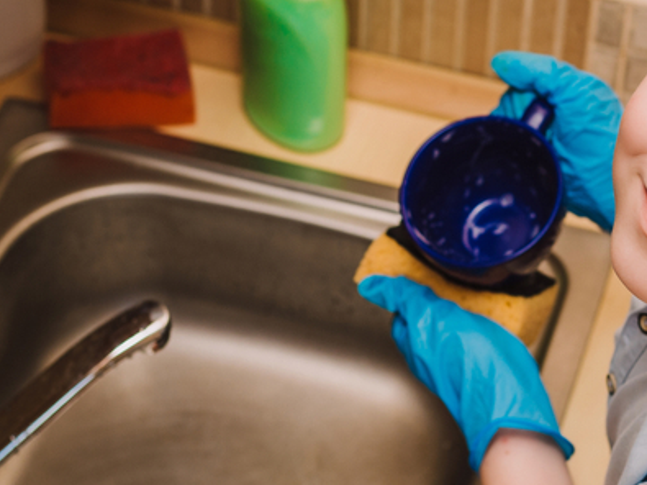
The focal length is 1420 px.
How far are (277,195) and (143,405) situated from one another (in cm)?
23

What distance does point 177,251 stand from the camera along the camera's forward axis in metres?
1.35

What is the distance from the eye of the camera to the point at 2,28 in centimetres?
135

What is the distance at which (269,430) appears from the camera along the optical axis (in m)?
1.31

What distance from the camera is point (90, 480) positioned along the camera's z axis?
128cm

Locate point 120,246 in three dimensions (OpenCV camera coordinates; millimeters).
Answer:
(-188, 4, 1347)

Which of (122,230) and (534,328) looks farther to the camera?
(122,230)

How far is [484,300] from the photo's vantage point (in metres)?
1.07

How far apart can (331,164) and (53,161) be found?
25 centimetres

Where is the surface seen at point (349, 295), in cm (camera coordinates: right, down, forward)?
(2, 5, 131)

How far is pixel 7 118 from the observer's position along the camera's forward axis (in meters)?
1.35

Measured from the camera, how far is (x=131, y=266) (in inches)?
53.7

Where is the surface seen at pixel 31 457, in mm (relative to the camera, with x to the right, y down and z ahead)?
(-256, 190, 1276)

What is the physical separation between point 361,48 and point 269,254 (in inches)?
8.8

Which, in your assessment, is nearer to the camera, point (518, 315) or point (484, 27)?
point (518, 315)

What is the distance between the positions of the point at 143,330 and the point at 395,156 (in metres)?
0.43

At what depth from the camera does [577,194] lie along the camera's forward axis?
114 centimetres

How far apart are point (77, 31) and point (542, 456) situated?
0.71 metres

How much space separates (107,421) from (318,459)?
0.65ft

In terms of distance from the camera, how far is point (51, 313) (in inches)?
52.7
